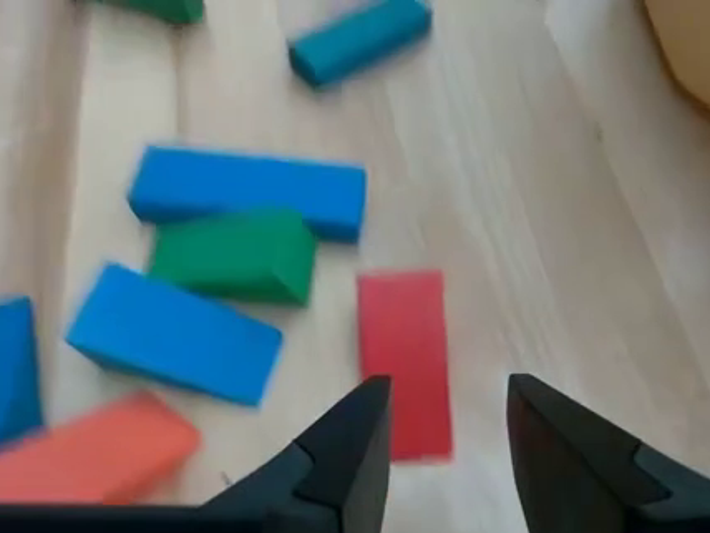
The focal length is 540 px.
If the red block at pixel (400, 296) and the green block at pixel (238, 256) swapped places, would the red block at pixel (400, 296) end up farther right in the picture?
no
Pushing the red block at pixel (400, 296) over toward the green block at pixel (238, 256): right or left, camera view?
left
